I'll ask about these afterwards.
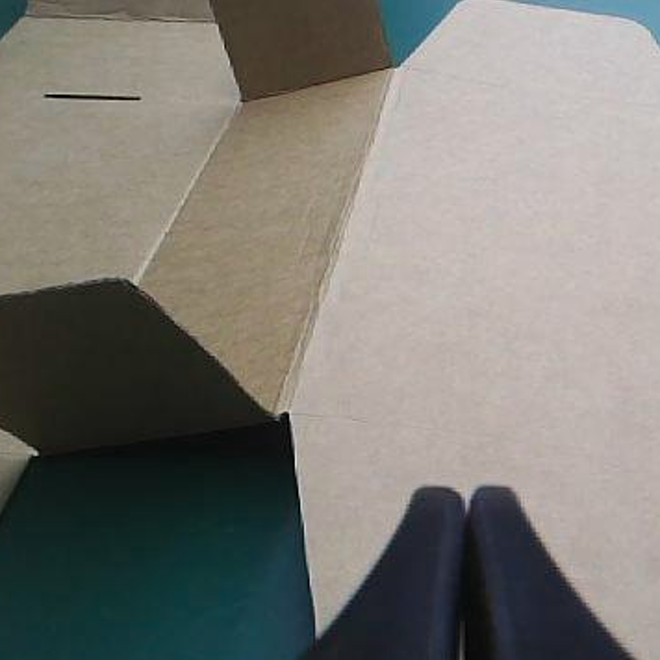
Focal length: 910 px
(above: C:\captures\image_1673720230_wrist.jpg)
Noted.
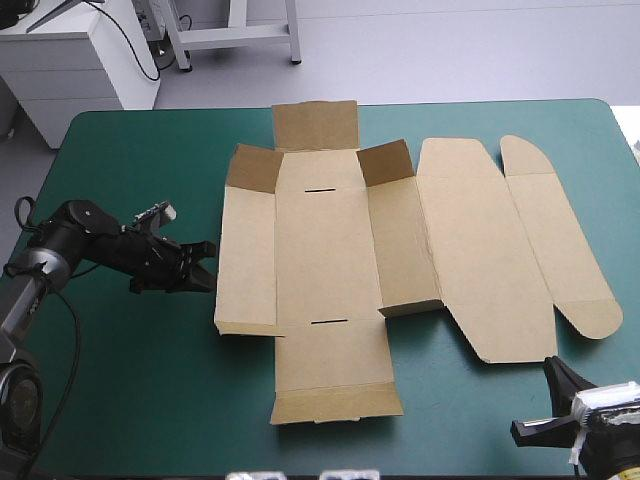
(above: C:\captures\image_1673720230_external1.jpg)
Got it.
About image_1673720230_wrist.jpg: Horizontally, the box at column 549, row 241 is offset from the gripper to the right.
